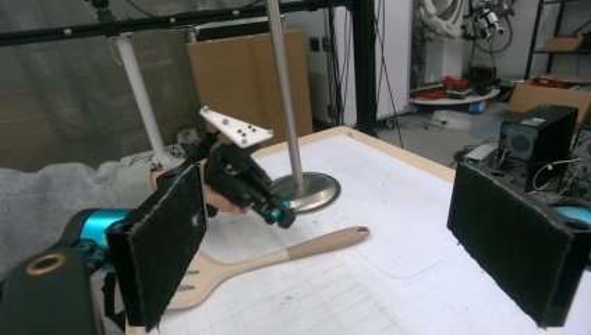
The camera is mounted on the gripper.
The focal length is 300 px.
Query: Estimate the camera's range to point [547, 136].
Result: Estimated at 1.47 m.
Query: Estimate the camera's range to point [53, 56].
Result: Estimated at 2.46 m.
Query: Estimate the camera's range to point [276, 109].
Result: Estimated at 2.12 m.
